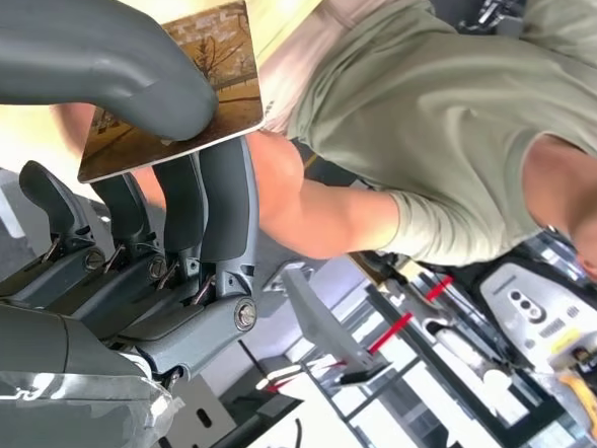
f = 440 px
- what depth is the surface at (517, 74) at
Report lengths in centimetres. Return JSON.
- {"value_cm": 57.7}
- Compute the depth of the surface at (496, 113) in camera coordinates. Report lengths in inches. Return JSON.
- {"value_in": 23.1}
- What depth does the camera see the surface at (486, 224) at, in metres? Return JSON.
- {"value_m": 0.596}
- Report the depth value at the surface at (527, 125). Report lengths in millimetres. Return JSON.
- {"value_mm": 576}
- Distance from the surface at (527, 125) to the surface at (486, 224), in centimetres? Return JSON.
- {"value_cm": 13.2}
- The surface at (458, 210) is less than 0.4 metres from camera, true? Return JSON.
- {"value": false}
